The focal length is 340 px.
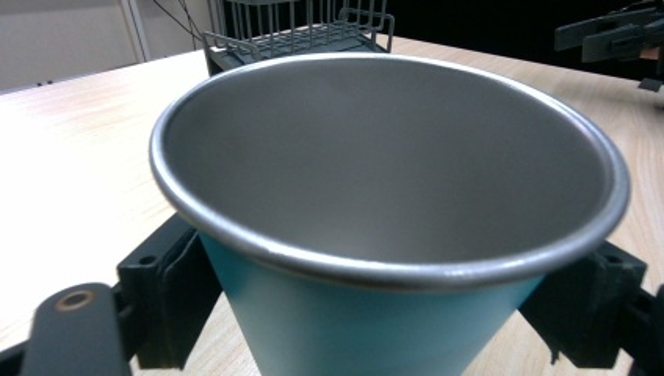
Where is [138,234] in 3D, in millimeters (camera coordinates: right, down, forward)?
(-111, 26, 193)

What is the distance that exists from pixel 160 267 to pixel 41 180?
23.6 cm

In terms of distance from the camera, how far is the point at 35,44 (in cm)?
124.2

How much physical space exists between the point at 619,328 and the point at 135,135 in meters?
0.324

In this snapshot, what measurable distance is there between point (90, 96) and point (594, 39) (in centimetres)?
50.5

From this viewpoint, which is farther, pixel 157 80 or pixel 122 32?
pixel 122 32

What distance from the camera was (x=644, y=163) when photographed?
27.8cm

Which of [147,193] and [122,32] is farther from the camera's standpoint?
[122,32]

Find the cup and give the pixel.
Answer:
[376,188]

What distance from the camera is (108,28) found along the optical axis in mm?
1393

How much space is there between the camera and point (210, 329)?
147mm

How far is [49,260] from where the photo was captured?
0.573ft

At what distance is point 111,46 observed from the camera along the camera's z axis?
1.430 metres

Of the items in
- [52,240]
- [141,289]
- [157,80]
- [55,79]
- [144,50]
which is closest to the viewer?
[141,289]

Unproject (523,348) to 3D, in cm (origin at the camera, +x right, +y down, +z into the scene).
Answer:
(8.3, 6.9, 14.6)

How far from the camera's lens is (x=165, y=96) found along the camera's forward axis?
36.4cm

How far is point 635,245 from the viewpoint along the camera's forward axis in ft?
0.654

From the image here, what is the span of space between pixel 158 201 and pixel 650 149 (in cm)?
40.3
